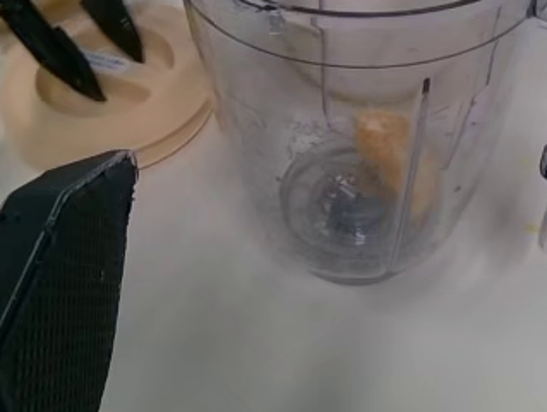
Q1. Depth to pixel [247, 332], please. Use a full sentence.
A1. The image puts pixel [247, 332] at a depth of 12.0 inches.

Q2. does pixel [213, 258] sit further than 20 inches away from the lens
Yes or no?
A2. no

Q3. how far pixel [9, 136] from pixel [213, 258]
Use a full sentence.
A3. The estimated distance from pixel [213, 258] to pixel [9, 136] is 5.9 inches.

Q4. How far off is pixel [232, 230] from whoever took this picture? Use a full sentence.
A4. The image puts pixel [232, 230] at a depth of 13.3 inches.

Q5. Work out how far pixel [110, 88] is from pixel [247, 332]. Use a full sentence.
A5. Pixel [110, 88] and pixel [247, 332] sit about 6.3 inches from each other.

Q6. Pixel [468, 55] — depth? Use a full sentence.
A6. The image puts pixel [468, 55] at a depth of 6.9 inches.

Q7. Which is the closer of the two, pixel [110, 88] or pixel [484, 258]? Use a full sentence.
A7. Weighing pixel [110, 88] against pixel [484, 258] for camera distance, the nearer is pixel [484, 258].

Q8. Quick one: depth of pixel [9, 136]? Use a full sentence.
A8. From where the picture was taken, pixel [9, 136] is about 15.2 inches away.

